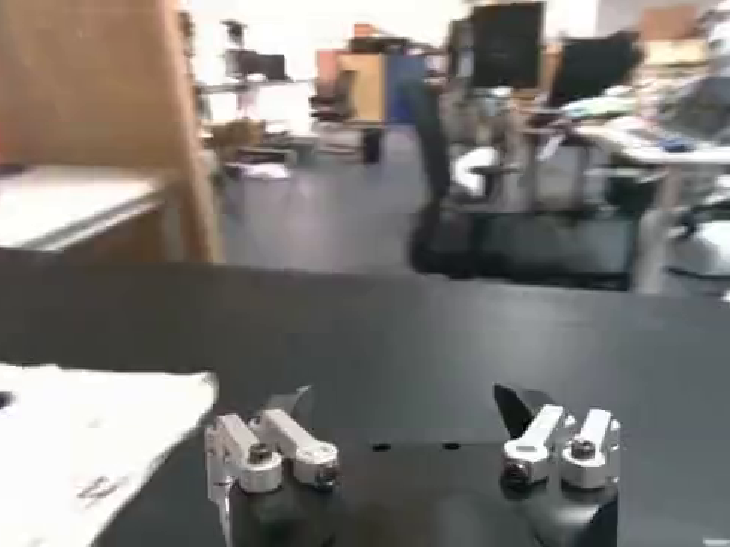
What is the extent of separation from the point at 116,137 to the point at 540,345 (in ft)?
4.640

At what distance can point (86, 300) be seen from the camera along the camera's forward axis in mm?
601

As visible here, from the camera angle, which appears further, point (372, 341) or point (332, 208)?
point (332, 208)

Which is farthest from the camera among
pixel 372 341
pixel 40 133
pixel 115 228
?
pixel 40 133

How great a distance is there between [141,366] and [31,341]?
0.482 feet

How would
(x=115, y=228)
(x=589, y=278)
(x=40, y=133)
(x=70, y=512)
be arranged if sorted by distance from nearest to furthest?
(x=70, y=512), (x=115, y=228), (x=40, y=133), (x=589, y=278)

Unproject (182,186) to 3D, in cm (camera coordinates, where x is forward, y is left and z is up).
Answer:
(131.2, 48.7, 23.2)

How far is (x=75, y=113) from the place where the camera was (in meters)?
1.460

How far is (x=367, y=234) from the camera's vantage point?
3313 mm

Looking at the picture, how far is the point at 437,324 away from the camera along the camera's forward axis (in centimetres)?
53.0

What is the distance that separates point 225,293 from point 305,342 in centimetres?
16.6

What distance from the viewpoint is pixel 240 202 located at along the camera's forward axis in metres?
4.014

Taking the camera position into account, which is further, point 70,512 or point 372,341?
point 372,341

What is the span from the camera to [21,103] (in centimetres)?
148.5

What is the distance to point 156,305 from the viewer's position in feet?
1.930

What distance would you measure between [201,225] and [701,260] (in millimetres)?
2405

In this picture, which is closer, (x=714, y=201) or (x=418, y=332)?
(x=418, y=332)

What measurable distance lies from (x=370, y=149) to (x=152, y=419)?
5430 millimetres

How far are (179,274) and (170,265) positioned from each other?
0.041m

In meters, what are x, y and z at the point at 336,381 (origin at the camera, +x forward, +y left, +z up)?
(0.439, 0.025, -0.097)

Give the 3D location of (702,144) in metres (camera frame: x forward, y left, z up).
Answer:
(1.373, -0.988, 0.376)

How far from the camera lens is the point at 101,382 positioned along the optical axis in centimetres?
43.5

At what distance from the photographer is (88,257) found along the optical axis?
0.743 meters
